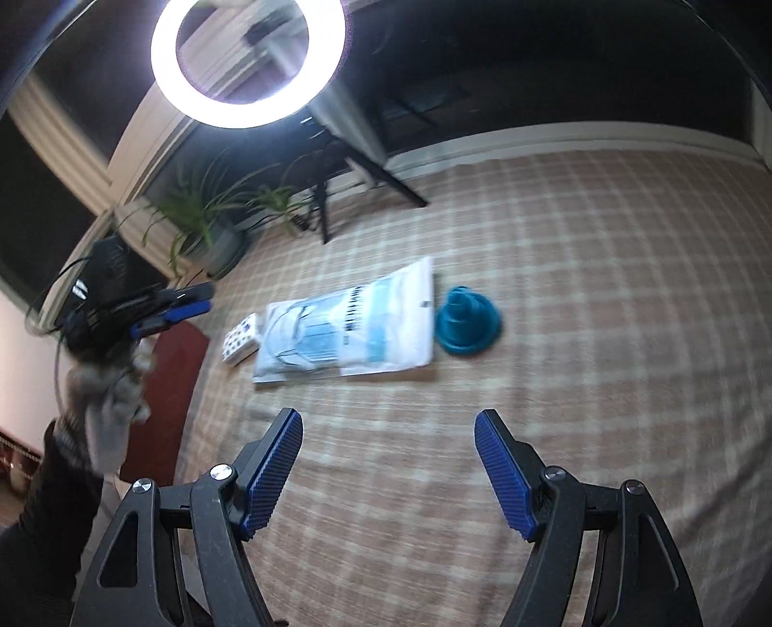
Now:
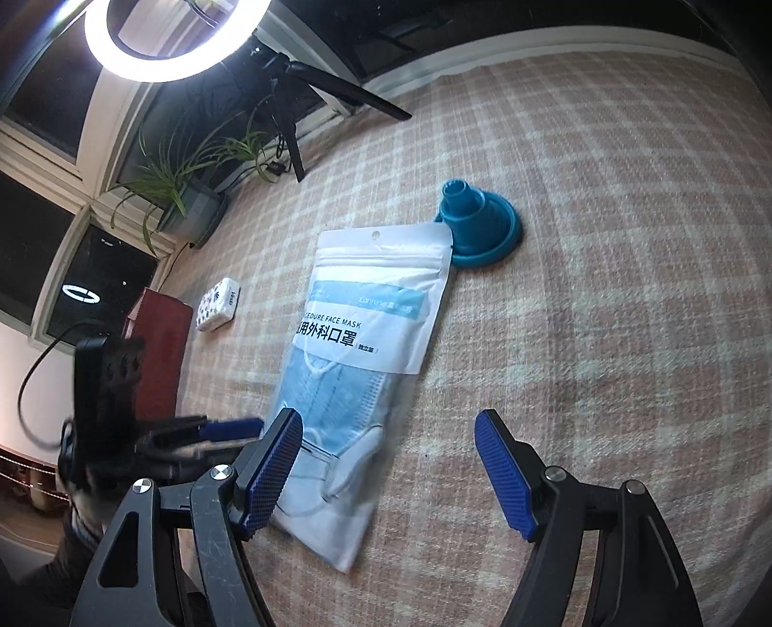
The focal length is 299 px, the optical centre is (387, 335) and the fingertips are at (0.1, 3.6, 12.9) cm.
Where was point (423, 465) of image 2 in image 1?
[415, 487]
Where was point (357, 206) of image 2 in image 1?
[376, 283]
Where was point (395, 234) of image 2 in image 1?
[407, 318]
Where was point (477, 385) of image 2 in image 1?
[457, 435]
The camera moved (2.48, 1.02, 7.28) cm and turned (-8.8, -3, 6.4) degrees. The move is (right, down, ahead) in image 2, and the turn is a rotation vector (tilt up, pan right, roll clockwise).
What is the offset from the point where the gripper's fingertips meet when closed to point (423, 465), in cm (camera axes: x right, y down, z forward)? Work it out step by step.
In image 1: (415, 487)
Lens distortion: too large to triangulate
Depth ≈ 16.1 cm
Right of the camera ≈ 2.1 cm
Down from the camera ≈ 7.5 cm
From the fingertips = (right, down, depth) − fingertips = (2.1, 7.5, 16.1) − (0.1, 3.6, 12.9) = (2.0, 3.9, 3.2) cm
Between the fingers? no
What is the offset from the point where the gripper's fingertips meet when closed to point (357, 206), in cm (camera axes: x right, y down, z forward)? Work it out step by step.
In image 1: (376, 283)
Lens distortion: too large to triangulate
Depth ≈ 27.3 cm
Right of the camera ≈ -2.9 cm
Down from the camera ≈ -12.6 cm
From the fingertips = (right, down, depth) − fingertips = (-2.9, -12.6, 27.3) − (0.1, 3.6, 12.9) = (-3.0, -16.2, 14.4) cm
Between the fingers? no
